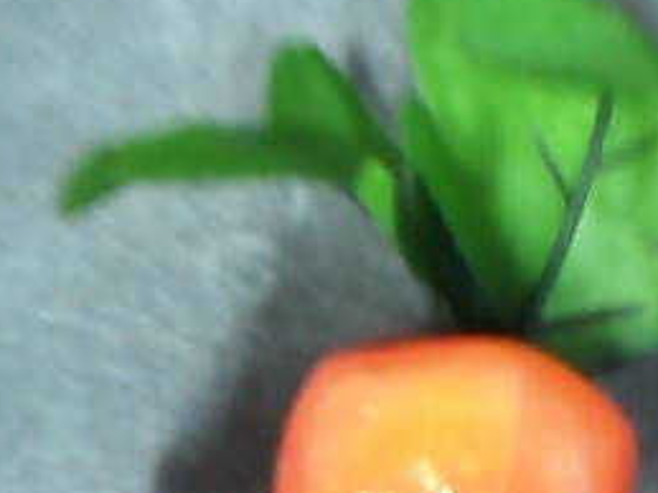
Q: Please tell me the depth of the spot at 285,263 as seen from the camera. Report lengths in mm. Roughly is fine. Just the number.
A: 161
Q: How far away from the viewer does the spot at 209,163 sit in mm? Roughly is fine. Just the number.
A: 129
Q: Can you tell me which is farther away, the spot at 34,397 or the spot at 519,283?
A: spot at 34,397
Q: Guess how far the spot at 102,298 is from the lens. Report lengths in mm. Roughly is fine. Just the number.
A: 164
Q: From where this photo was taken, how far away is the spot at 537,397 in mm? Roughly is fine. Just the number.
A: 112
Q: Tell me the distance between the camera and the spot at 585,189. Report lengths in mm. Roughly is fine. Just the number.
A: 129
